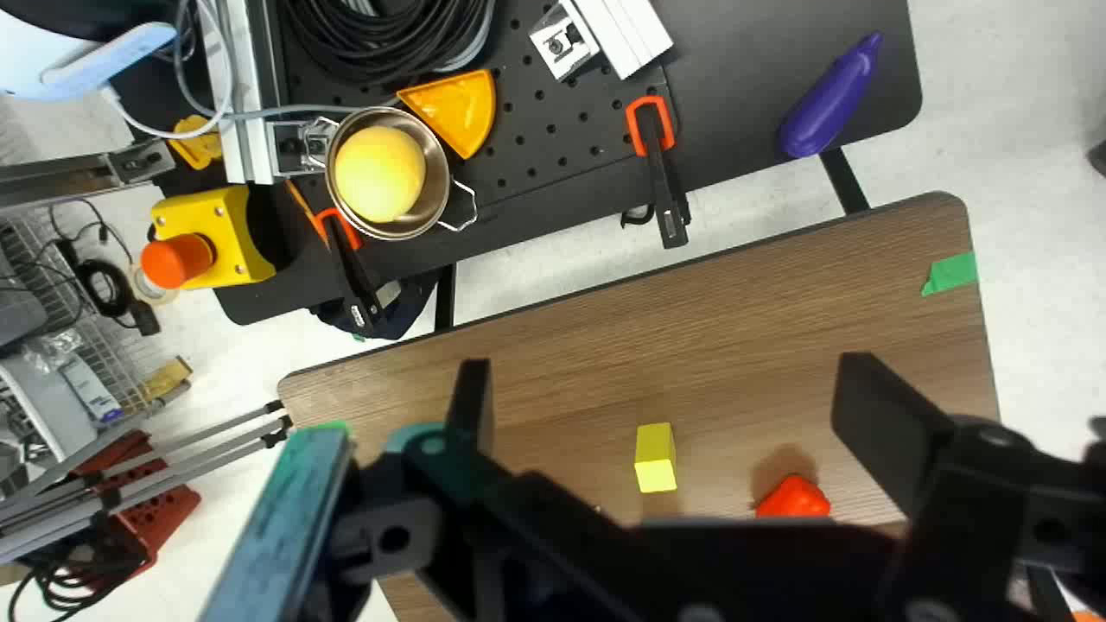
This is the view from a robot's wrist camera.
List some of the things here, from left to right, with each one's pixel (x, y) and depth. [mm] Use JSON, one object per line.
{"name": "black cable coil", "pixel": [68, 586], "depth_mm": 1572}
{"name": "red plastic crate", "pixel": [152, 522], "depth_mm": 1599}
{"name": "yellow block", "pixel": [172, 374], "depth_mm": 1573}
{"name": "yellow block", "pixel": [199, 152], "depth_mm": 504}
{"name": "yellow block", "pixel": [219, 215], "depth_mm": 499}
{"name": "black cable coil", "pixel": [354, 47], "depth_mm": 445}
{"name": "black orange clamp", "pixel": [361, 304], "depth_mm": 519}
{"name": "yellow ball", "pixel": [379, 172], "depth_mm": 449}
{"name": "metal pot", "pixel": [427, 212], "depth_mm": 484}
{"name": "yellow block", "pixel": [460, 109], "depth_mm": 459}
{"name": "black orange clamp", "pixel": [649, 121], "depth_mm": 444}
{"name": "yellow block", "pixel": [655, 447], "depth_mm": 548}
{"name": "purple toy eggplant", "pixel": [822, 114], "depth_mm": 425}
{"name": "green tape piece", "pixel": [955, 271], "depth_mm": 491}

